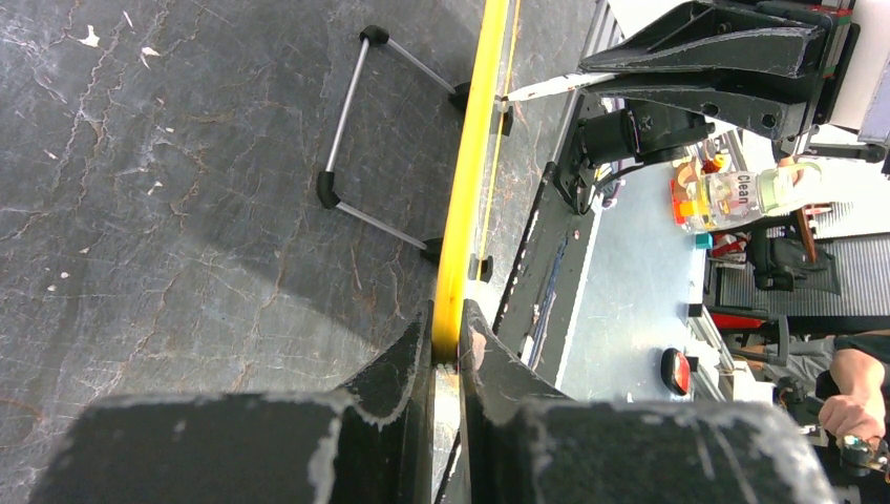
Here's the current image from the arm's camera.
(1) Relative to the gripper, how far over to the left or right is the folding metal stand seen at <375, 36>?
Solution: 57 millimeters to the left
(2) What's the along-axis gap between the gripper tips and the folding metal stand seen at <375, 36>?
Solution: 278 millimeters
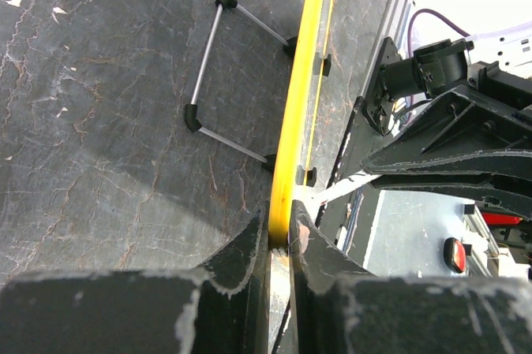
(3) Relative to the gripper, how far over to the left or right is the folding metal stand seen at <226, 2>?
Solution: 56 millimeters to the left
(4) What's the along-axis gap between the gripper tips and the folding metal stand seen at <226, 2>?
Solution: 274 millimeters
